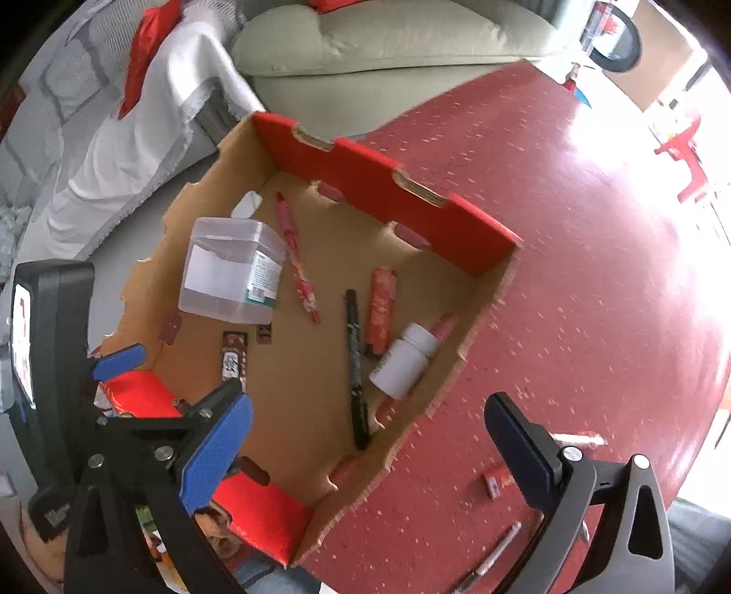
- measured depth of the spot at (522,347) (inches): 9.0
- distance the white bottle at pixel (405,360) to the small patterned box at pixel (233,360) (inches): 5.9
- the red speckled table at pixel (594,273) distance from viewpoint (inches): 9.1
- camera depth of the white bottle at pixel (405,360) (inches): 8.0
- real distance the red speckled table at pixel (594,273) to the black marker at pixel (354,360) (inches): 10.5
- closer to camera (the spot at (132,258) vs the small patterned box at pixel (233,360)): small patterned box at pixel (233,360)
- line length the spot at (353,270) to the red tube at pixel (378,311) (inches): 1.8
